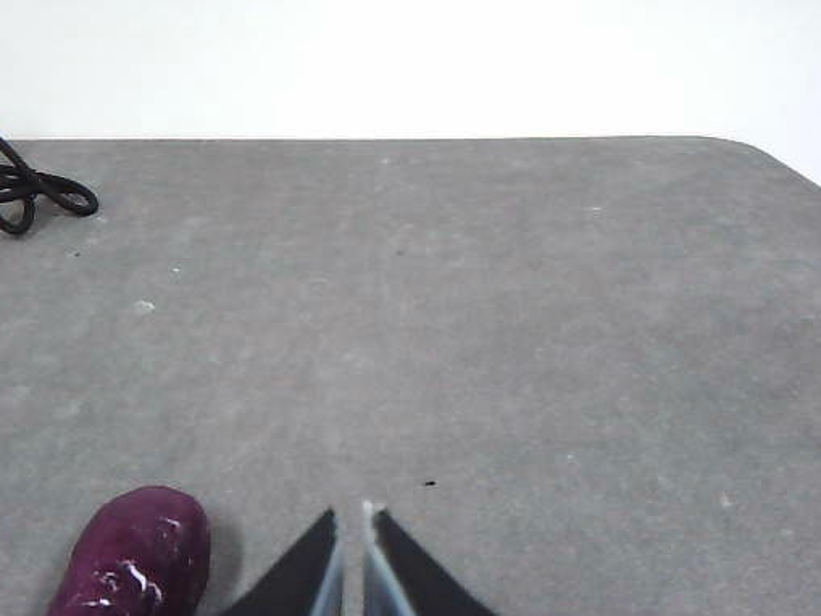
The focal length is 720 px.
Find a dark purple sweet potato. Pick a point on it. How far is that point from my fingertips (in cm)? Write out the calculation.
Where the fingertips would meet: at (360, 525), depth ≈ 13.4 cm
Dark purple sweet potato: at (125, 603), depth ≈ 21.3 cm
Forward = object depth - fingertip depth = 21.3 - 13.4 = 7.9 cm
Right of the fingertips ≈ -6.9 cm
Down from the fingertips ≈ 3.8 cm
Straight-line distance = sqrt(forward^2 + right^2 + down^2) = sqrt(7.9^2 + (-6.9)^2 + 3.8^2) = 11.2 cm
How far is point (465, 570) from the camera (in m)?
0.28
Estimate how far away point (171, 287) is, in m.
0.47
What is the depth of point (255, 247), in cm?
52.8
